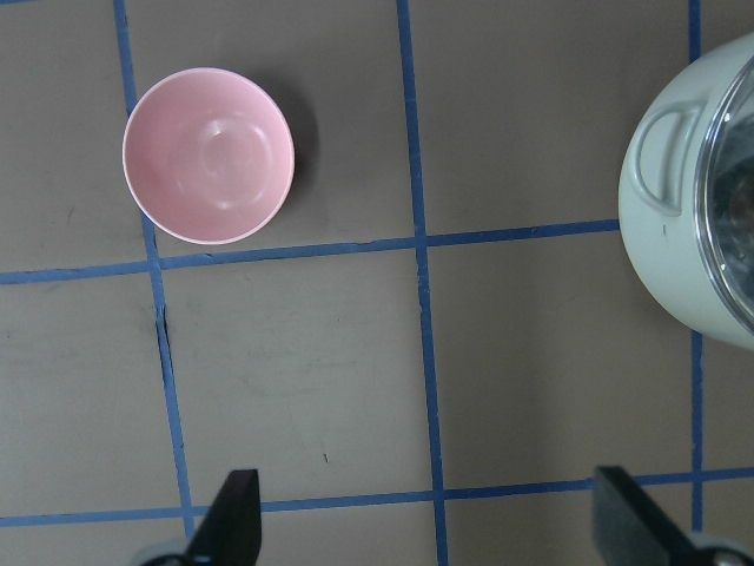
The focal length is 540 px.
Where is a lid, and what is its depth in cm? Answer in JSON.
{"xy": [719, 248], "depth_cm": 35.1}
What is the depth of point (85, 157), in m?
0.483
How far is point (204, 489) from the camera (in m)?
0.519
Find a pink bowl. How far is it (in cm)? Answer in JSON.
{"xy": [207, 144], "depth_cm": 47.0}
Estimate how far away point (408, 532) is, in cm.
51.8
